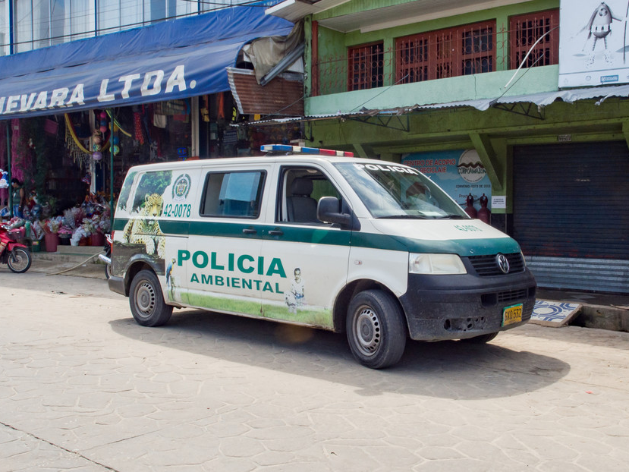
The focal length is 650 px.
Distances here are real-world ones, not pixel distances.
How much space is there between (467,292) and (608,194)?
6420mm

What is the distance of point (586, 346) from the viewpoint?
23.1 ft

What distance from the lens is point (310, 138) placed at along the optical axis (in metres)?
13.0

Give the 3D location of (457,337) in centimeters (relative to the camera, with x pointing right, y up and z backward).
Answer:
(124, -88, -558)

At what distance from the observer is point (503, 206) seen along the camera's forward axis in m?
11.5

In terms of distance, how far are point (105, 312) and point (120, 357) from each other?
124 inches

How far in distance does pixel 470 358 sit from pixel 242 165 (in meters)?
3.09

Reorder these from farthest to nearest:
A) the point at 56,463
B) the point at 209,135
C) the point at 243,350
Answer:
the point at 209,135, the point at 243,350, the point at 56,463

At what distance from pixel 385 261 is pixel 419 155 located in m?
7.40

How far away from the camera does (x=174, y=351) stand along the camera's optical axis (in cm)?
663

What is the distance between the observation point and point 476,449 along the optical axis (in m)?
3.89

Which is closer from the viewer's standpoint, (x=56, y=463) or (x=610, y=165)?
(x=56, y=463)

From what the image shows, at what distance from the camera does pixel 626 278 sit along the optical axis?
410 inches

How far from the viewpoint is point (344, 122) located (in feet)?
41.2

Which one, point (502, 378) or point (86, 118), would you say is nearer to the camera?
point (502, 378)

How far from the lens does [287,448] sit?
3938 mm

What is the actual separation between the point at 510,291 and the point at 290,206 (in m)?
2.28

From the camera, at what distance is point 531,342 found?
7.16m

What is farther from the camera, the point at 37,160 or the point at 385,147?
the point at 37,160

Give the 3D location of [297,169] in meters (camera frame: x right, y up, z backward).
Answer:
(-0.18, 0.67, -6.59)

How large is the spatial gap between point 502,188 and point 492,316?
6.30 meters

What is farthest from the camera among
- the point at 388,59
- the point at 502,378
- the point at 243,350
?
the point at 388,59

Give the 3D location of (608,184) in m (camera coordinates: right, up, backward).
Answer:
(4.88, 0.86, -10.61)
